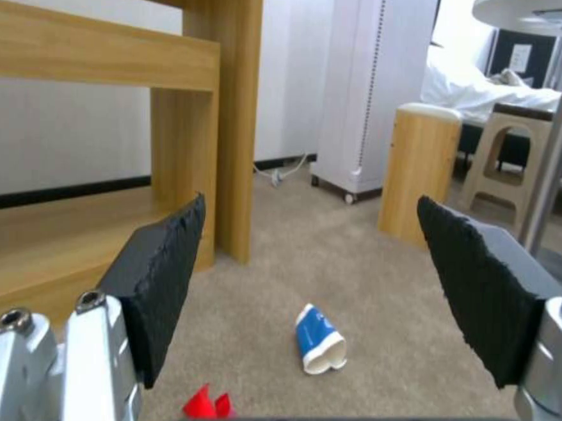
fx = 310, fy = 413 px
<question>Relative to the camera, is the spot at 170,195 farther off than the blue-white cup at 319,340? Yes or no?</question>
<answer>yes</answer>
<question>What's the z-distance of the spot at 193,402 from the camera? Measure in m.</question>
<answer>0.531 m, roughly.</answer>
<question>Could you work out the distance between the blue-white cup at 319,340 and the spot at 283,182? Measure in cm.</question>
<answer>It comes to 108.0 cm.</answer>
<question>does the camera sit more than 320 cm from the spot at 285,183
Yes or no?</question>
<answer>no</answer>
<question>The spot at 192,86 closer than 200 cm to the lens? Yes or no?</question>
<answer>yes</answer>
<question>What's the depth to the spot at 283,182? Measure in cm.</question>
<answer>The spot at 283,182 sits about 166.7 cm away.</answer>
